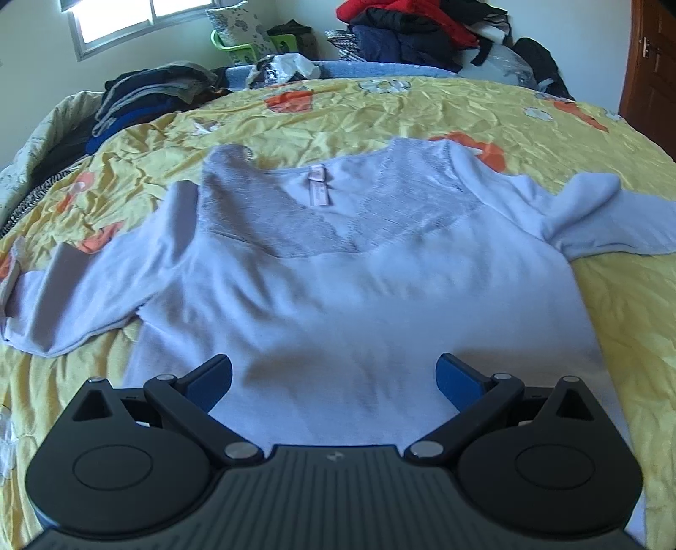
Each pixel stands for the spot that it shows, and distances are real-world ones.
Q1. Estimate the distance that separates point 312,50 and point 148,50. Use a full sentence.
A1. The segment joining point 312,50 and point 148,50 has a length of 125.3 centimeters.

Q2. Of point 186,364 and point 484,164, which is a longer way from the camera? Use a full sentence.
A2. Looking at point 186,364 and point 484,164, the one further back is point 484,164.

Q3. What's the z-distance of point 458,149 from the camera? Use a full sentence.
A3. Measured from the camera, point 458,149 is 28.5 centimeters away.

Q4. Depth of point 438,334 from the viewer? Use a full sentence.
A4. The image puts point 438,334 at a depth of 17.0 centimeters.

